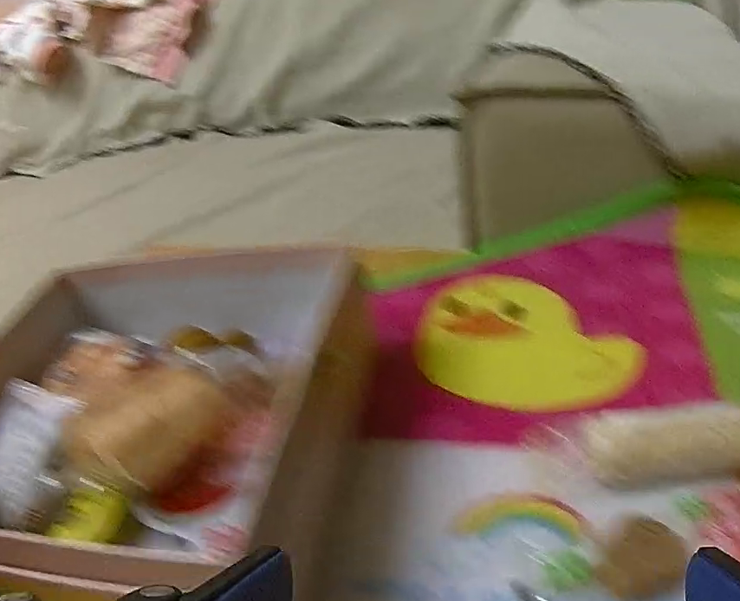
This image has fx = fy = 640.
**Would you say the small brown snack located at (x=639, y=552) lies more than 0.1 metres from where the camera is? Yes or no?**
yes

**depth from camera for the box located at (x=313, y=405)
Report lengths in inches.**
Its depth is about 9.6 inches.

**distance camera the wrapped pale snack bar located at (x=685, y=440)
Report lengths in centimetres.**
24.0 centimetres.

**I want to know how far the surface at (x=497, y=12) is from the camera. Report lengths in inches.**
Depth: 37.1 inches.

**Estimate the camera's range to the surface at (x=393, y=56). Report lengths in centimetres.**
Its depth is about 102.3 centimetres.

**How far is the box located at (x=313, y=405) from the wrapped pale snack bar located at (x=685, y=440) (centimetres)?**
Approximately 15.3 centimetres.

